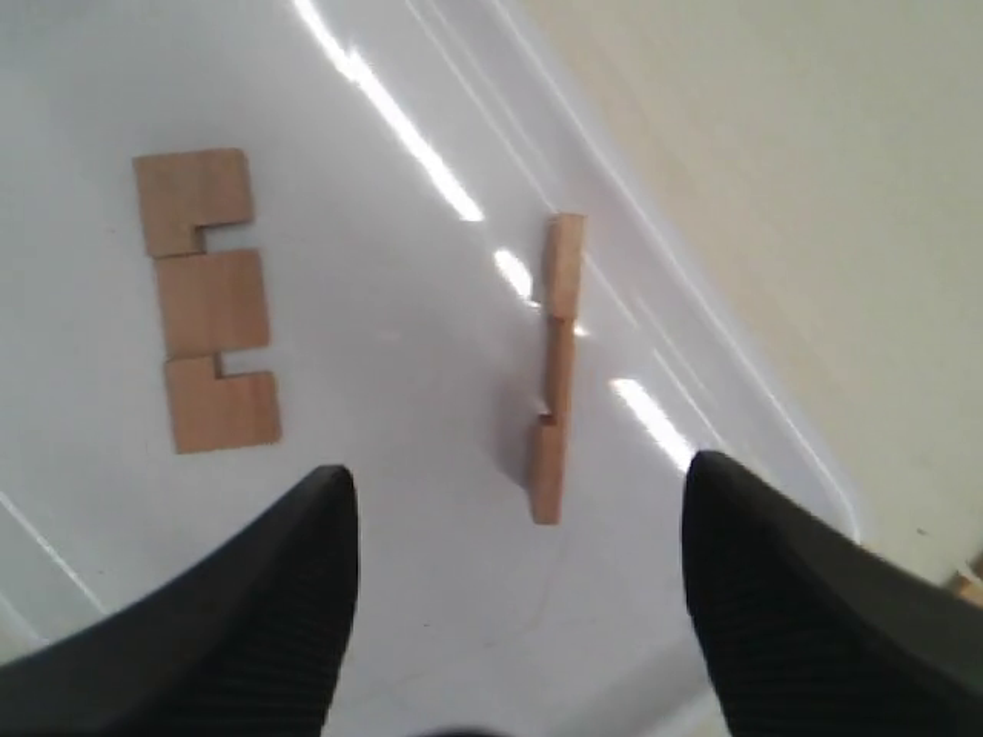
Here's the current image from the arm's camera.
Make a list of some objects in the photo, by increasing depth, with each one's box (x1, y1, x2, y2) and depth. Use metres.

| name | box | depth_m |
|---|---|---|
| brown wooden block | [545, 213, 585, 319] | 0.181 |
| brown wooden block | [134, 149, 253, 258] | 0.188 |
| brown wooden block | [545, 318, 576, 425] | 0.193 |
| brown wooden block | [155, 250, 270, 358] | 0.194 |
| brown wooden block | [164, 356, 281, 453] | 0.195 |
| brown wooden block | [530, 416, 567, 525] | 0.198 |

